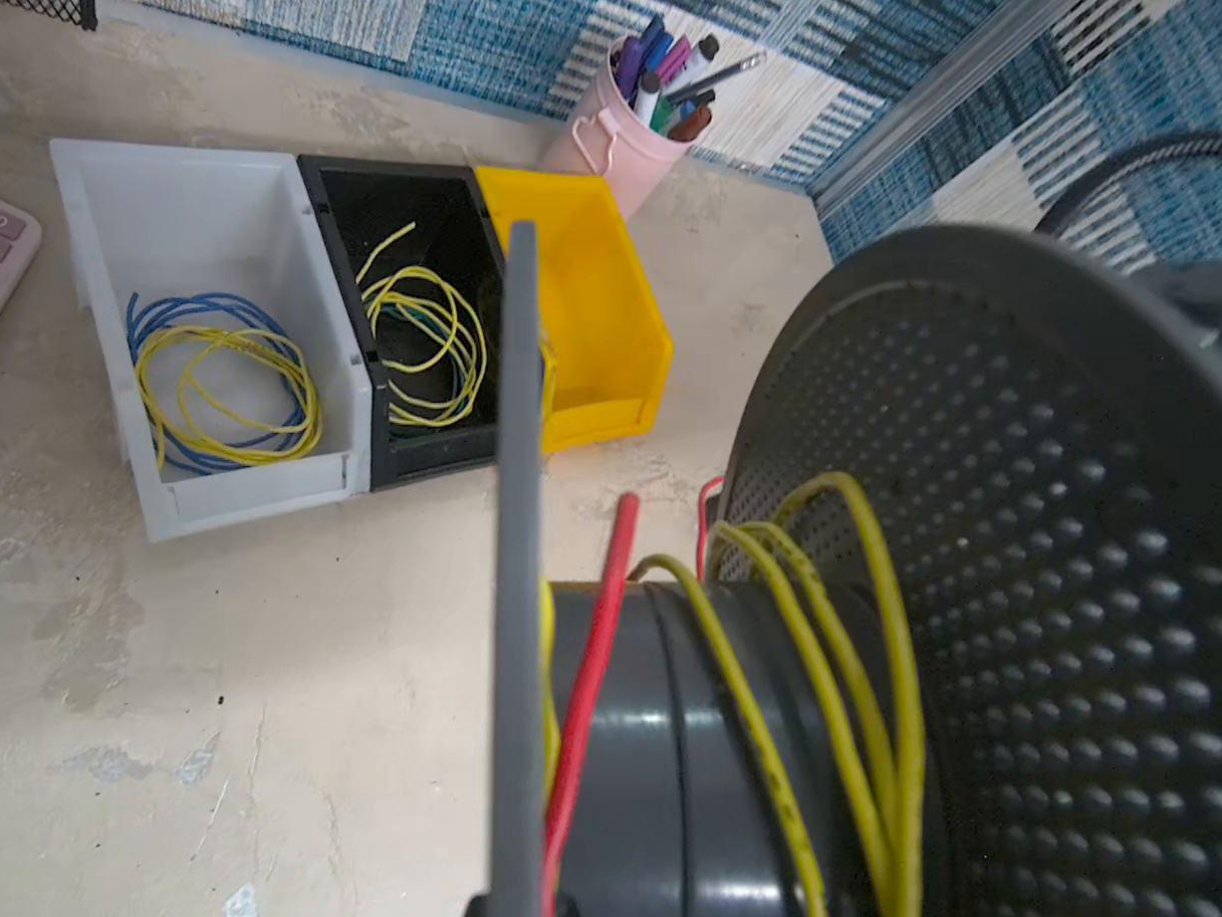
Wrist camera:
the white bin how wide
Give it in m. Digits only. 0.122
